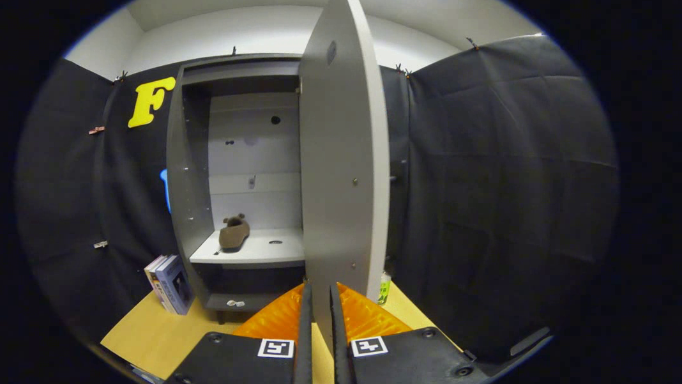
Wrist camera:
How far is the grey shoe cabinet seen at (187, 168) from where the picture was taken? 477 millimeters.
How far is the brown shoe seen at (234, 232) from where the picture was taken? 515 millimeters.
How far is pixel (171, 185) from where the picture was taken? 379 millimeters.
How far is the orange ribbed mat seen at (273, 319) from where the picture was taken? 87 millimeters.
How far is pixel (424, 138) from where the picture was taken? 1132 millimeters.
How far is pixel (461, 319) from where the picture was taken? 764 millimeters.
